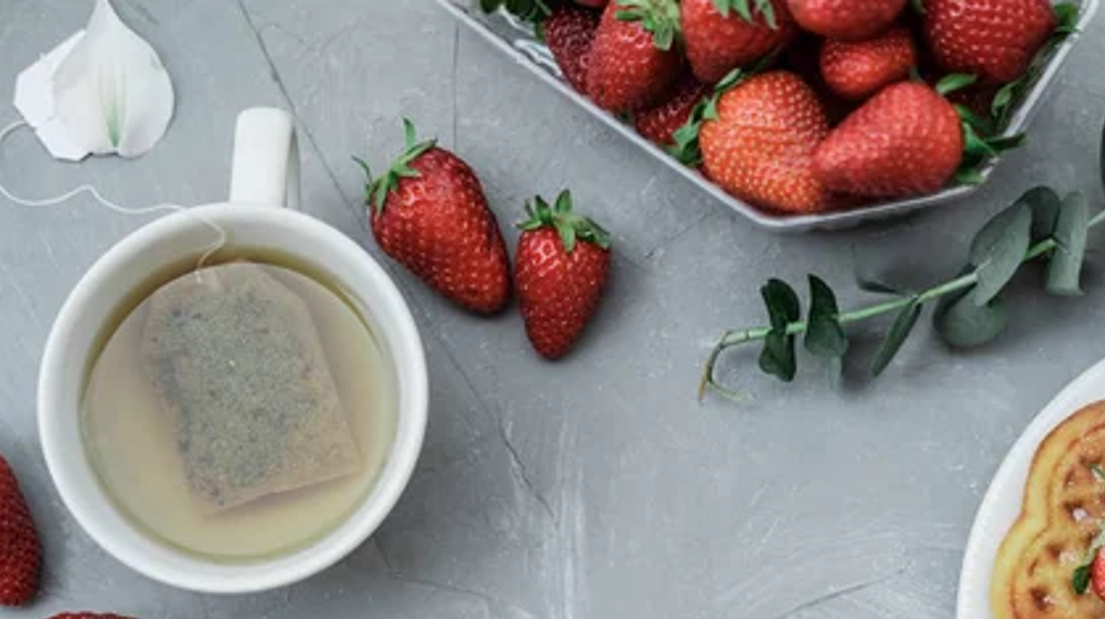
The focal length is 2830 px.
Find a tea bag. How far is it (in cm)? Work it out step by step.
Location: (246, 385)
Edges: (193, 272), (294, 488)
Size in pixels = √((294 - 193)² + (488 - 272)²) = 238 px
Actual size ≈ 6.3 cm
Distance from the camera = focal length × actual size / size in pixels = 2830 × 6.3 / 238 = 74.9 cm
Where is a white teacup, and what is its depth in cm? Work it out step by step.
Location: (180, 246)
Edges: (159, 578), (291, 119)
Size in pixels = √((291 - 159)² + (578 - 119)²) = 478 px
Actual size ≈ 12.2 cm
Distance from the camera = focal length × actual size / size in pixels = 2830 × 12.2 / 478 = 72.2 cm
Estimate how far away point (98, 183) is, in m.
0.794
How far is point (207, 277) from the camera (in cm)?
73.9
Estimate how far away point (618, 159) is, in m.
0.794
